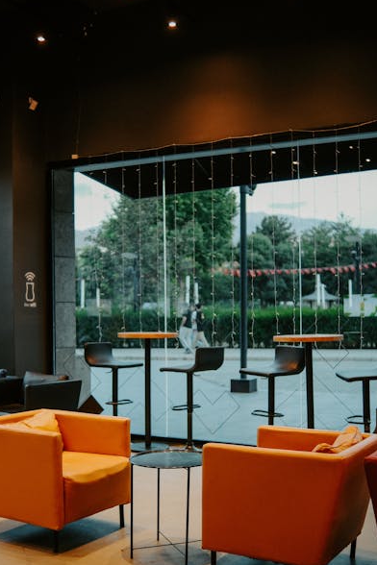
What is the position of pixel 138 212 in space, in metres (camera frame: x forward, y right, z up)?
(7.85, -0.59, 0.81)

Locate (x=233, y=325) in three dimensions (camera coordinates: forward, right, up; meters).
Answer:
(7.28, 0.48, -0.46)

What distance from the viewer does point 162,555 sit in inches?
160

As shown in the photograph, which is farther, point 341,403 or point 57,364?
point 57,364

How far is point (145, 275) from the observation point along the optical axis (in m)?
7.79

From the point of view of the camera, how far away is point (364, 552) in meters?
4.16

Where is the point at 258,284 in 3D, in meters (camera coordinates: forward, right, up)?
(7.18, 0.74, -0.03)

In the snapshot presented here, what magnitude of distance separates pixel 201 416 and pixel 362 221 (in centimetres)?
272

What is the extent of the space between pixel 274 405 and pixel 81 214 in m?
3.45

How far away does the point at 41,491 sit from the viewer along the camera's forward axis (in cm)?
419

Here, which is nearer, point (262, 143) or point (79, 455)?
point (79, 455)

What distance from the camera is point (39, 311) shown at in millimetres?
8353

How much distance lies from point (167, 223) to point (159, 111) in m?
1.29

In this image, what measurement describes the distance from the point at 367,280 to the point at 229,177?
1.87 m

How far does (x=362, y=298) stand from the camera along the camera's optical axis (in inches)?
263

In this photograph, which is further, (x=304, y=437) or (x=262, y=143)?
(x=262, y=143)

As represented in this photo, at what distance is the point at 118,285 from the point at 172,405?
1538 millimetres

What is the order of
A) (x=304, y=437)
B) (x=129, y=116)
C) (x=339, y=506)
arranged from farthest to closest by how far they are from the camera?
1. (x=129, y=116)
2. (x=304, y=437)
3. (x=339, y=506)

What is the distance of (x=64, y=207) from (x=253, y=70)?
9.57 feet

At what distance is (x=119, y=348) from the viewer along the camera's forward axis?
7986mm

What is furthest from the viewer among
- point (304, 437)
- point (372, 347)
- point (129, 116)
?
point (129, 116)

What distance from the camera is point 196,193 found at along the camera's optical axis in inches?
297

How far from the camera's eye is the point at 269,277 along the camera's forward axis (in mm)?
7124
